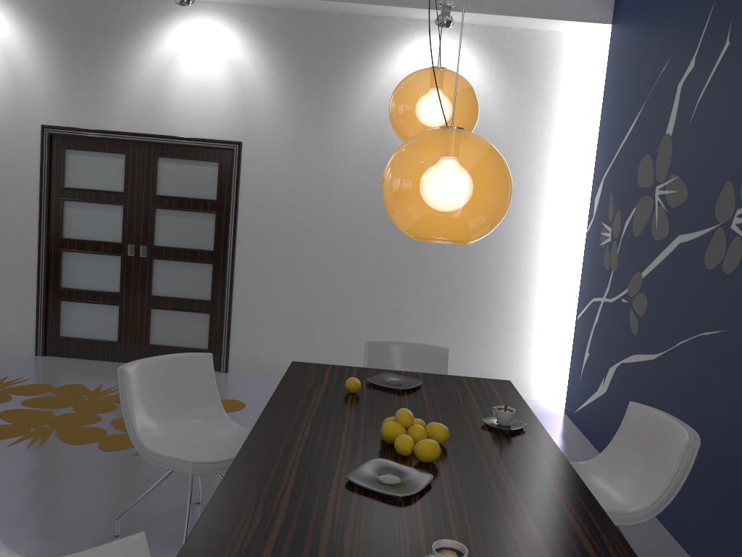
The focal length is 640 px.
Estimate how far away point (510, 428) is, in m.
2.55
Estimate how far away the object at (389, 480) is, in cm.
195.9
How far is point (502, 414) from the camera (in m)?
2.53
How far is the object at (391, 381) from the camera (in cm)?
304.1
